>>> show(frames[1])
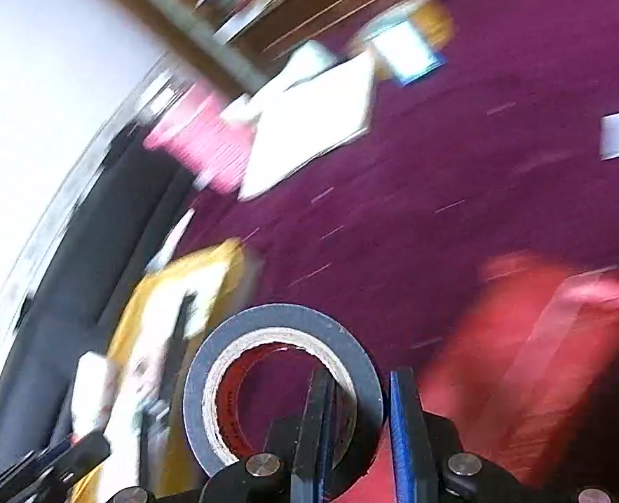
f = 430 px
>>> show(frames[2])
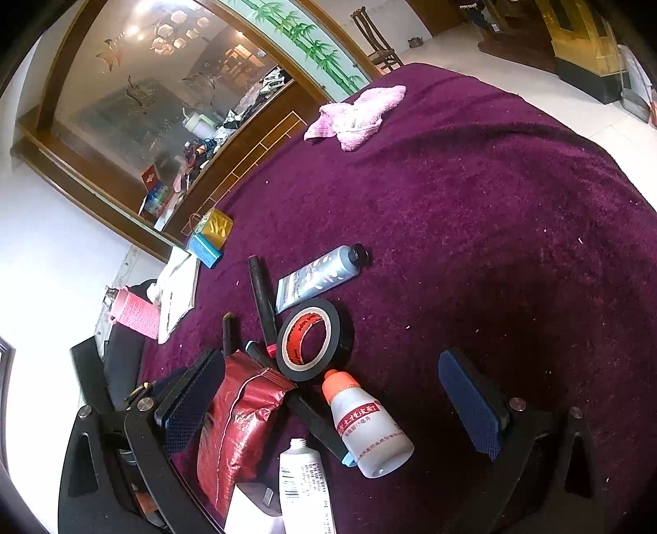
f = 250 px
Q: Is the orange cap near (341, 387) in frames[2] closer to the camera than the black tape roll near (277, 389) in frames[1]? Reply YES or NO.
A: YES
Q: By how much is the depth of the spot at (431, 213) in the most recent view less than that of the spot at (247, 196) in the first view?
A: 35 centimeters
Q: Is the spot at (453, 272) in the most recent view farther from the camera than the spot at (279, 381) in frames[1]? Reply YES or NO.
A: NO
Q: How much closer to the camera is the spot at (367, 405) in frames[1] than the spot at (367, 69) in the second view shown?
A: 69 centimeters
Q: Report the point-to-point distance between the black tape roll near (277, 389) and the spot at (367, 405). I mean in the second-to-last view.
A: 20 centimeters
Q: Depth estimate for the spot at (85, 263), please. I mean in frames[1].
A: 127 centimeters
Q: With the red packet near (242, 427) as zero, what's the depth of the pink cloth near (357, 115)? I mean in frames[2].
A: 14 centimeters
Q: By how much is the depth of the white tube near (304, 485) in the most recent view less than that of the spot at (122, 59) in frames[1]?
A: 155 centimeters
